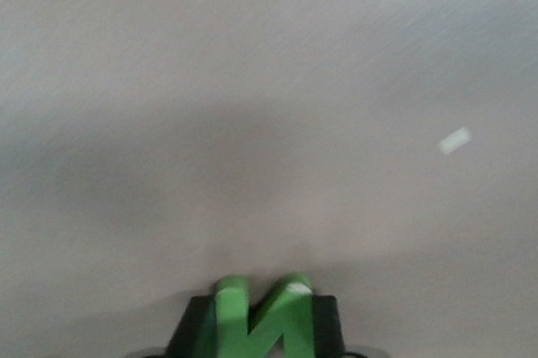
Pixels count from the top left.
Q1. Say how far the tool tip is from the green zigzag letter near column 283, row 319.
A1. 1.2 cm

